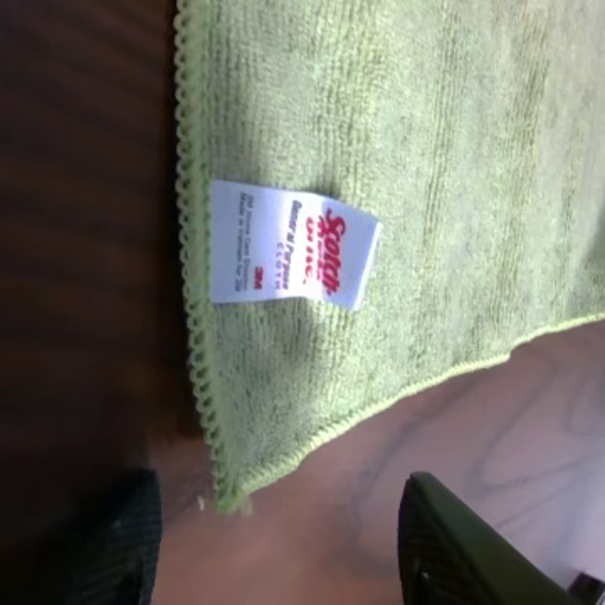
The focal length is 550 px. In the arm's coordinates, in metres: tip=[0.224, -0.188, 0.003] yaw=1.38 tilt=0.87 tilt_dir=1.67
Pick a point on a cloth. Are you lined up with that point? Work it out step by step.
Cloth: pixel (432, 110)
Where the gripper would land if it went straight down: (241, 482)
Offset right in the image ~ 0.077 m
Offset up in the image ~ 0.072 m
Image right, in the arm's axes = (cos(yaw), sin(yaw)) = (cos(1.38), sin(1.38)) = (0.190, 0.982)
Image up, in the arm's axes = (-sin(yaw), cos(yaw)) = (-0.982, 0.190)
Move = offset right * image right + offset up * image up = 0.077 * (0.190, 0.982) + 0.072 * (-0.982, 0.190) = (-0.056, 0.089) m
Goal = tip + move = (0.224, -0.188) + (-0.056, 0.089) = (0.168, -0.099) m
Distance to move = sqrt((-0.056)**2 + 0.089**2) = 0.105 m
Lined up (within 0.02 m)? 0.105 >= 0.02, so no
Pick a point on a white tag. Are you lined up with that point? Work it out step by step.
White tag: pixel (294, 241)
Where the gripper would land if it went straight down: (241, 482)
Offset right in the image ~ 0.020 m
Offset up in the image ~ 0.042 m
Image right, in the arm's axes = (cos(yaw), sin(yaw)) = (cos(1.38), sin(1.38)) = (0.190, 0.982)
Image up, in the arm's axes = (-sin(yaw), cos(yaw)) = (-0.982, 0.190)
Move = offset right * image right + offset up * image up = 0.020 * (0.190, 0.982) + 0.042 * (-0.982, 0.190) = (-0.037, 0.028) m
Goal = tip + move = (0.224, -0.188) + (-0.037, 0.028) = (0.187, -0.160) m
Distance to move = sqrt((-0.037)**2 + 0.028**2) = 0.046 m
Lined up (within 0.02 m)? 0.046 >= 0.02, so no
